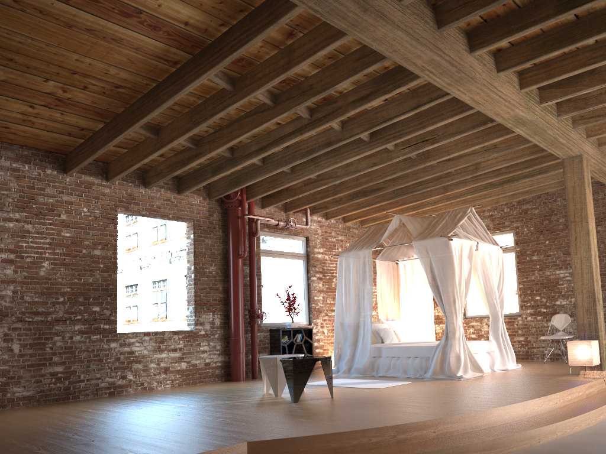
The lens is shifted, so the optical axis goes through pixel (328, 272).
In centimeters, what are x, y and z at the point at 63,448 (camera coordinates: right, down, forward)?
(-201, 134, 396)

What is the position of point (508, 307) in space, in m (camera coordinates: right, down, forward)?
(3.74, 0.73, 10.84)

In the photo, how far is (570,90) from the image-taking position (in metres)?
6.08

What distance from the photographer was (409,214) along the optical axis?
11.8 meters

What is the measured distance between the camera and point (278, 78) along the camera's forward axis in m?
5.17

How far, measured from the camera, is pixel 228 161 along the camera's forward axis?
7.62 m

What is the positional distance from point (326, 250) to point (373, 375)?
329cm

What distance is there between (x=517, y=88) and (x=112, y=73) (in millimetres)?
4339

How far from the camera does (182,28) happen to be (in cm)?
468

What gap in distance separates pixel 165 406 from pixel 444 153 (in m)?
5.24

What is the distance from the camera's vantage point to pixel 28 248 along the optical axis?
22.3 ft

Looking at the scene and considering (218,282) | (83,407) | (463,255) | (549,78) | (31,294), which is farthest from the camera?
(218,282)

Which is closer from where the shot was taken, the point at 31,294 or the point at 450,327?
the point at 31,294

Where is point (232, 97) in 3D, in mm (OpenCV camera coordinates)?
(-1047, -1892, 5643)

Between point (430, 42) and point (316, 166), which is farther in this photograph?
point (316, 166)

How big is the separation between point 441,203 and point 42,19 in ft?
25.4

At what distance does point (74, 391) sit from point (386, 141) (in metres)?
5.40

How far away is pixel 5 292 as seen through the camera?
6538 millimetres

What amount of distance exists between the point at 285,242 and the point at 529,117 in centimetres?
544

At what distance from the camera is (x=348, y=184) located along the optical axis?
9146 mm

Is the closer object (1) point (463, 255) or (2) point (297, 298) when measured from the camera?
(1) point (463, 255)

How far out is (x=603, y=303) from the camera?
9.53 metres

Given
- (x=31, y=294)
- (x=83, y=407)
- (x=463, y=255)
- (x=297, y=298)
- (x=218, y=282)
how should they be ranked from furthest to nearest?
(x=297, y=298)
(x=218, y=282)
(x=463, y=255)
(x=31, y=294)
(x=83, y=407)
